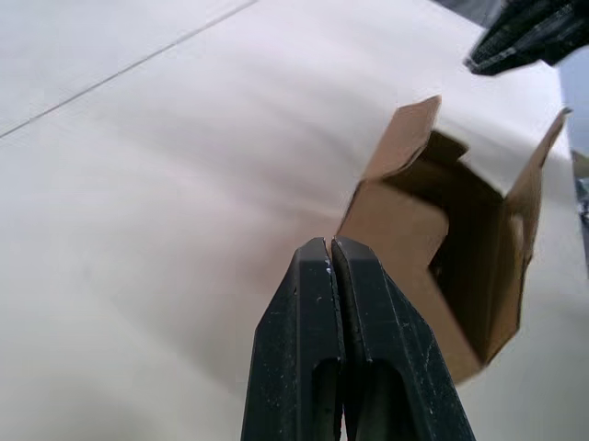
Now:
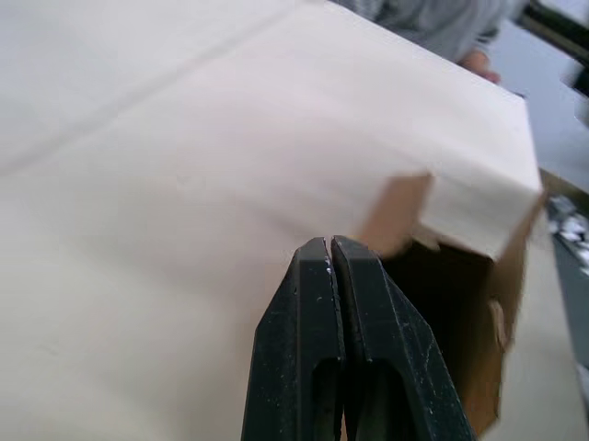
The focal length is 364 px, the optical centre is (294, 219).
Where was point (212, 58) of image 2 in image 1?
[243, 17]
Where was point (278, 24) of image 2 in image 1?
out of view
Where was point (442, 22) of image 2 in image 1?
out of view
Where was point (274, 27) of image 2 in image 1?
out of view
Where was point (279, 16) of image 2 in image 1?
out of view
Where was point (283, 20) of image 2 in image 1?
out of view
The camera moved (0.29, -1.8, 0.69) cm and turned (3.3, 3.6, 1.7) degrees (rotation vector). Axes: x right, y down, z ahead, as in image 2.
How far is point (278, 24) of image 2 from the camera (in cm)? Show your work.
In image 1: out of view, so can't triangulate
Depth ≈ 44.2 cm
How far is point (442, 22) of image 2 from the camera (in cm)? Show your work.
In image 1: out of view, so can't triangulate
Depth ≈ 90.1 cm
